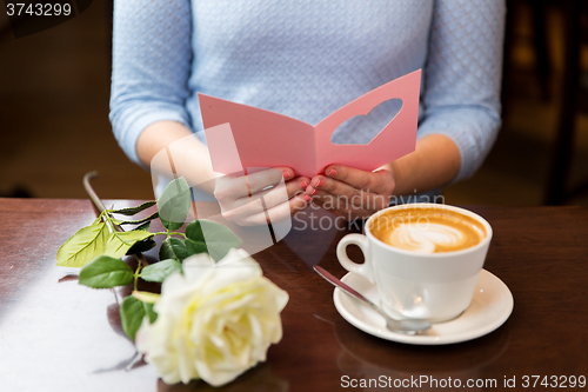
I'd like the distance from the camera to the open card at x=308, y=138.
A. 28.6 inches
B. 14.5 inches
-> A
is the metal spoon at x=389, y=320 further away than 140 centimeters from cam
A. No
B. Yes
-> A
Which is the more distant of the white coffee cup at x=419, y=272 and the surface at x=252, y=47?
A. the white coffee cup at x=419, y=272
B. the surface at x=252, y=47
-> B
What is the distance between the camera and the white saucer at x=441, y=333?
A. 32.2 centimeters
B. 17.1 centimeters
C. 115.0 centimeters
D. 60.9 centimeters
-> D
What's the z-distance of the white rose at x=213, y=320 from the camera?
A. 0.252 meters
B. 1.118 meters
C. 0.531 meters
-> C
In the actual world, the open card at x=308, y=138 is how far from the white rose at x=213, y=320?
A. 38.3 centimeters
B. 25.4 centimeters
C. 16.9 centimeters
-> B
